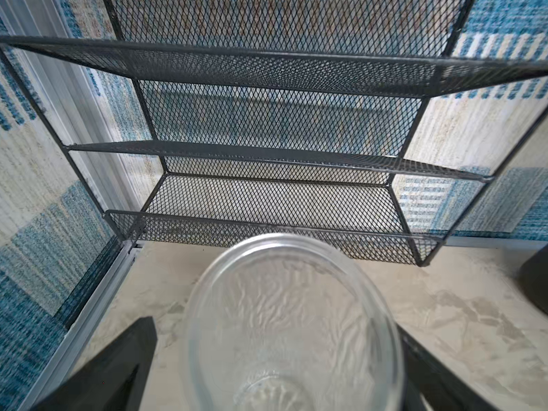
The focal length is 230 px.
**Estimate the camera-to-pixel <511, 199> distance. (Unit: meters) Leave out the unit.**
0.362

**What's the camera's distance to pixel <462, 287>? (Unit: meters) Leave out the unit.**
0.311

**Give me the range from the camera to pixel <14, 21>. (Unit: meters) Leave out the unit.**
0.209

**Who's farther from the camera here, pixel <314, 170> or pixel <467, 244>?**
pixel <467, 244>

